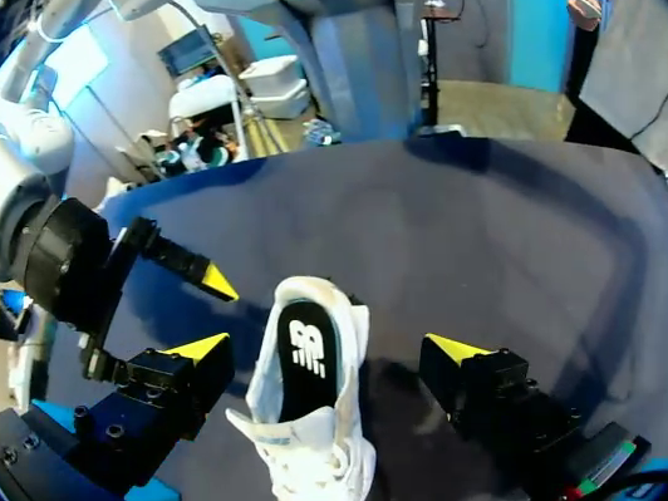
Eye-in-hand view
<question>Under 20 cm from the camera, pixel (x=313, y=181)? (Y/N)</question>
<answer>N</answer>
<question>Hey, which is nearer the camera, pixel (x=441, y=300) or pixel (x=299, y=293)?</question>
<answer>pixel (x=299, y=293)</answer>
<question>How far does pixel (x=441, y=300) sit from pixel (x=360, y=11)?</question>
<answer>~62.0 cm</answer>
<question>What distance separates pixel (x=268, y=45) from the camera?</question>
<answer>~168.1 cm</answer>
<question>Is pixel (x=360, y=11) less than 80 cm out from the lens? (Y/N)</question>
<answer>Y</answer>
